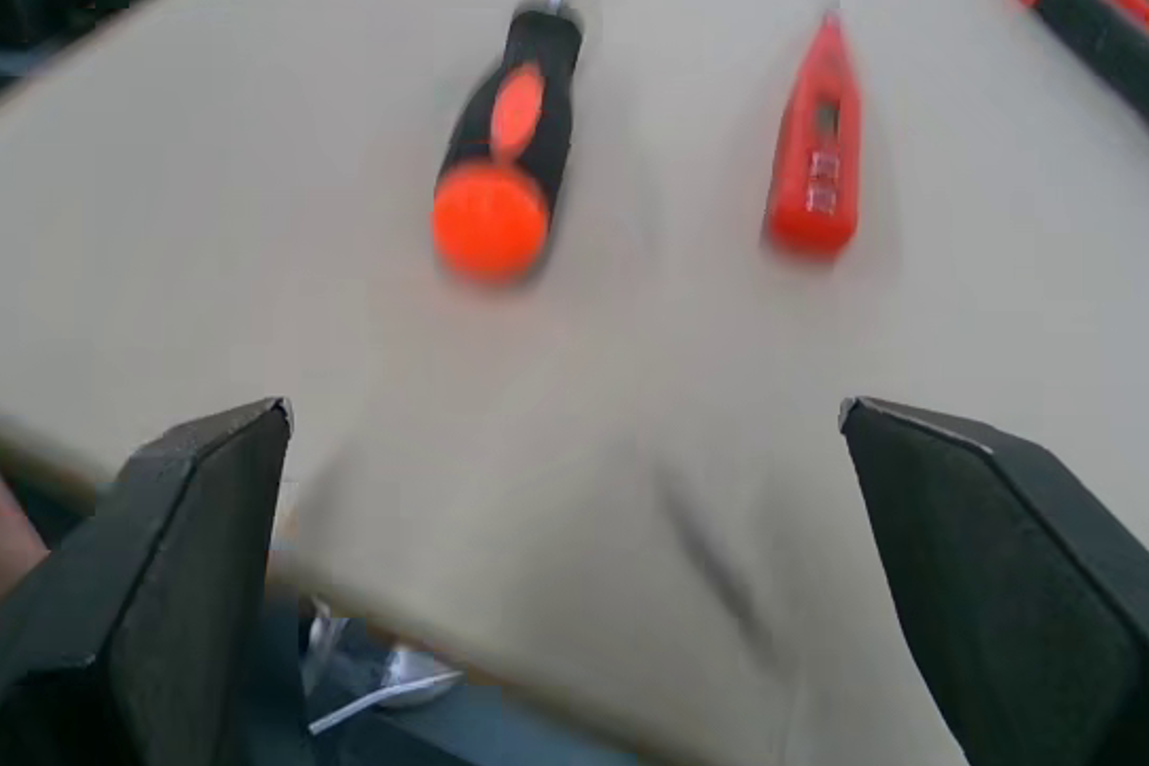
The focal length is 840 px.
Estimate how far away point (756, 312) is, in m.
0.170
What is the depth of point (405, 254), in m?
0.167
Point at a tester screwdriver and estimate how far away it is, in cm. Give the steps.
Location: (817, 151)
Edges: (779, 134), (860, 136)
Size in the image = √((860 - 779)² + (136 - 134)²) = 81 px
Physical size ≈ 1.8 cm
Distance from the camera = focal length × physical size / size in the image = 840 × 1.8 / 81 = 18.7 cm
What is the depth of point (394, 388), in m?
0.147
